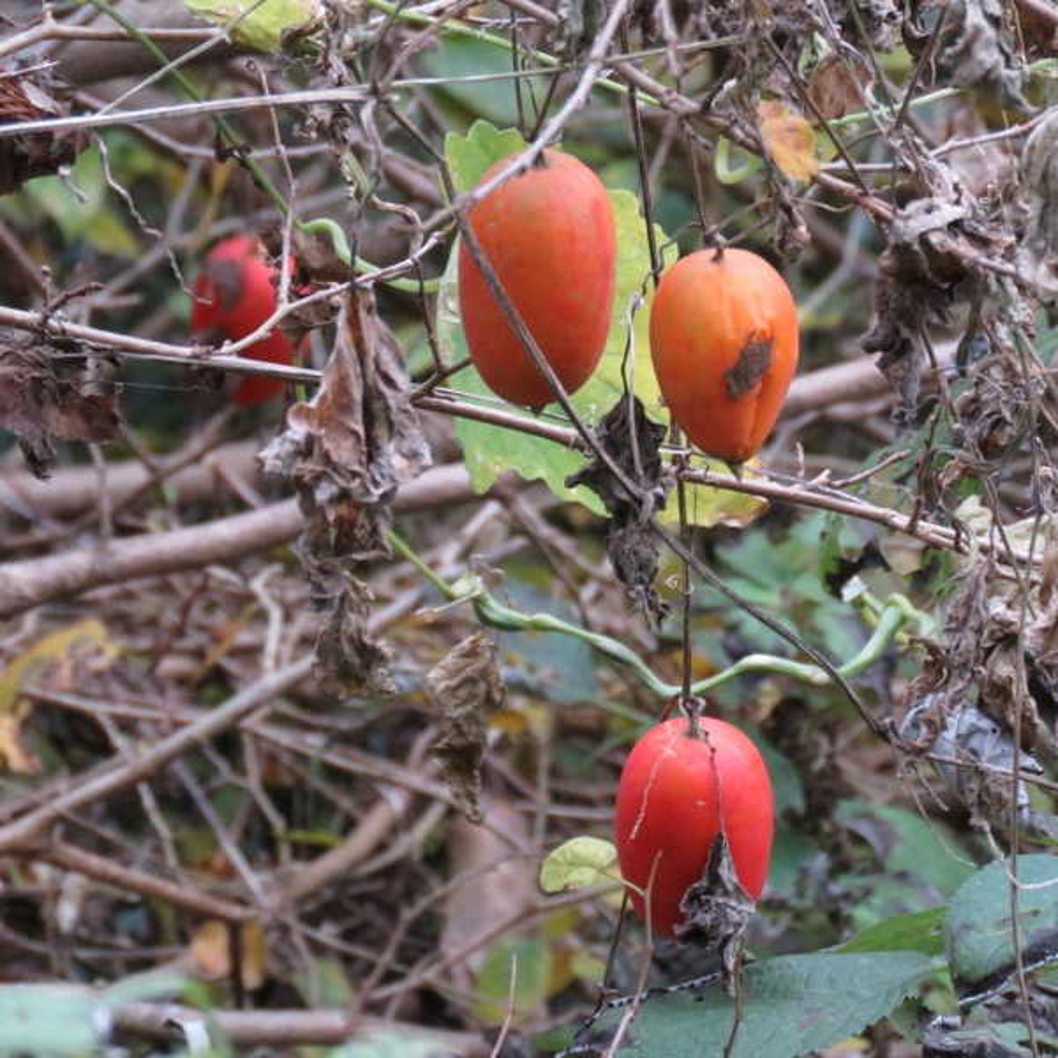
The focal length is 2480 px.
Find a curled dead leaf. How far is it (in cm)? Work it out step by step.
Position in the image: (351, 480)
Opposite edges: (337, 685), (362, 293)
Apparent size = sqrt((362 - 337)^2 + (685 - 293)^2) = 393 px
Actual size ≈ 8.7 cm
Depth = focal length * actual size / apparent size = 2480 * 8.7 / 393 = 54.9 cm
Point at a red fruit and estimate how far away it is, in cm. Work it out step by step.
Position in the image: (542, 277)
Opposite edges: (526, 406), (556, 150)
Apparent size = sqrt((556 - 526)^2 + (406 - 150)^2) = 258 px
Actual size ≈ 5.9 cm
Depth = focal length * actual size / apparent size = 2480 * 5.9 / 258 = 56.7 cm
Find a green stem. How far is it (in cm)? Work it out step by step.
Position in the image: (743, 667)
Opposite edges: (394, 545), (928, 619)
Apparent size = sqrt((928 - 394)^2 + (619 - 545)^2) = 539 px
Actual size ≈ 15.2 cm
Depth = focal length * actual size / apparent size = 2480 * 15.2 / 539 = 69.9 cm
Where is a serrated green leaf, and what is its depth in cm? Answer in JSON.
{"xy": [1037, 921], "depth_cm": 63.4}
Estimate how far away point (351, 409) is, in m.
0.55
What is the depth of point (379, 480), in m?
0.55
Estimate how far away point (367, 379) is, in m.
0.55
